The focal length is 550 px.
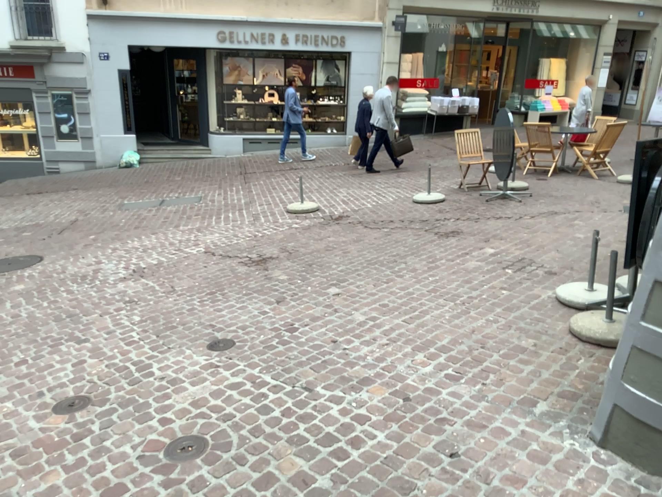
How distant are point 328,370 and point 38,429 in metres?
1.54

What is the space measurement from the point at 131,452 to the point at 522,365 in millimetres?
2108

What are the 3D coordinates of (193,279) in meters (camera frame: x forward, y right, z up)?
(4.98, -1.19, -0.28)

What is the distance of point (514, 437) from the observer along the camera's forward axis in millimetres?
2451

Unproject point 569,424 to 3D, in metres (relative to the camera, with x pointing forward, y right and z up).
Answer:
(2.53, 1.12, -0.81)

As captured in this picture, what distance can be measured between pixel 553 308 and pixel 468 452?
188 centimetres

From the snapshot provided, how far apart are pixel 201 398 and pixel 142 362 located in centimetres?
68

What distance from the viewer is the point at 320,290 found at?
4504 millimetres

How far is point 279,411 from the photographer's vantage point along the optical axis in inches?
110

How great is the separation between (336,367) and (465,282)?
1748 millimetres

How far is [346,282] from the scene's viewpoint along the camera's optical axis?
183 inches

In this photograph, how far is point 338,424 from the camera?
8.67 ft

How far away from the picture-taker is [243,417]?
277 centimetres

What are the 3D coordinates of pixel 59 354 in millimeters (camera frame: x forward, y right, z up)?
(3639, -1765, -702)

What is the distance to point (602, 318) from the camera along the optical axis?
3.44 m

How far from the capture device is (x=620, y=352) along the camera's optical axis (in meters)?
2.25

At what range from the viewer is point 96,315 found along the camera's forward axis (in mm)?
4301

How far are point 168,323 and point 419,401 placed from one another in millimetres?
2053
